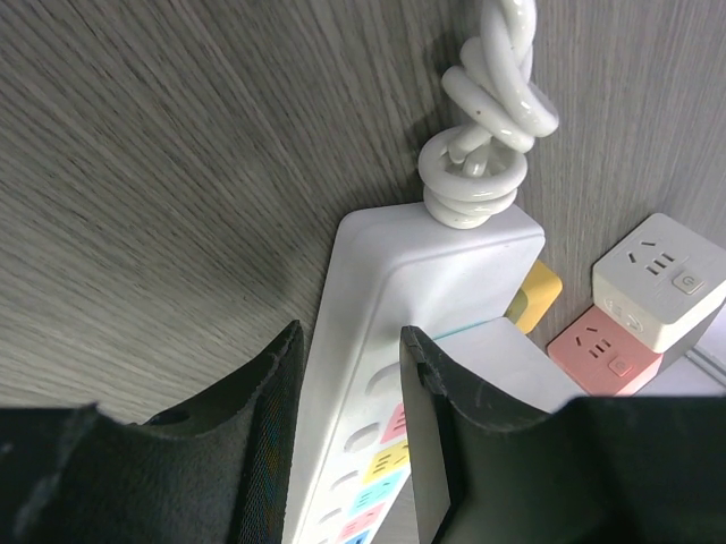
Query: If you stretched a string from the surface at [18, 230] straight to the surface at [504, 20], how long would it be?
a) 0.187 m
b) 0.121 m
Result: b)
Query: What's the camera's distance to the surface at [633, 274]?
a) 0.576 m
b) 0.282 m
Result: b)
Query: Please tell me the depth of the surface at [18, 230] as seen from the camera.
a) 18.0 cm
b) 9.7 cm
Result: b)
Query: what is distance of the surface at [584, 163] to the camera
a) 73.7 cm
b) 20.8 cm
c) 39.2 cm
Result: b)
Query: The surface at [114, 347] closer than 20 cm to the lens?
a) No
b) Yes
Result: b)
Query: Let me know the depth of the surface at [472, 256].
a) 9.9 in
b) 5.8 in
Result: b)
